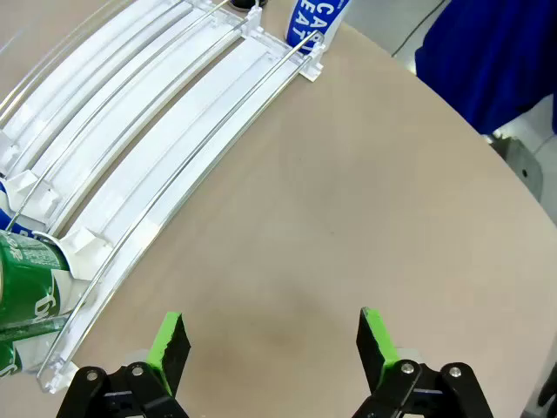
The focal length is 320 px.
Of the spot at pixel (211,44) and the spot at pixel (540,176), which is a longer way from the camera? the spot at pixel (540,176)
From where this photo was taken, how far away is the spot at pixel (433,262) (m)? approximately 0.280 metres
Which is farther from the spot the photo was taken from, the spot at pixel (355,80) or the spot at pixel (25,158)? the spot at pixel (355,80)
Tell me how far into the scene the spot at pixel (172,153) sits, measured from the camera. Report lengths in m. approximately 0.253 metres
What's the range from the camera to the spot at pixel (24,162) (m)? approximately 0.224 metres
